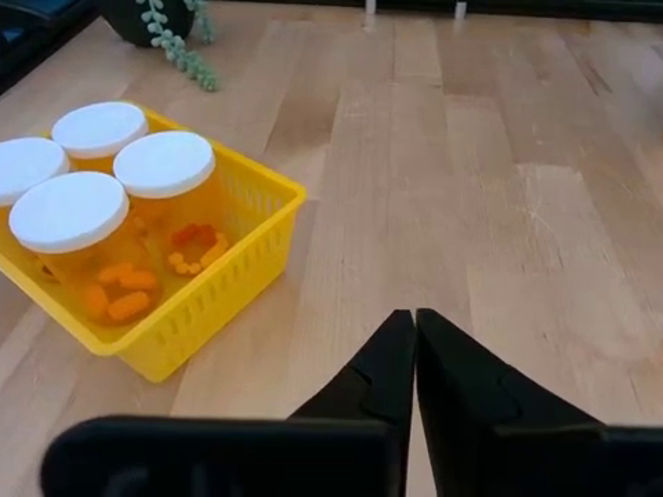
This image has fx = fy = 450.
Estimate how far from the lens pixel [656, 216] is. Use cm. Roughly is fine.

29

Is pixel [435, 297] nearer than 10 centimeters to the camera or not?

Nope.

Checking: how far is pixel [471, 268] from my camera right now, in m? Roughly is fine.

0.26

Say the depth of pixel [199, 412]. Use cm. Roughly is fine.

20

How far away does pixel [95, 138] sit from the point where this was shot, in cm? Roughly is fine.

23

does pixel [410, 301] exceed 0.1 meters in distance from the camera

Yep.

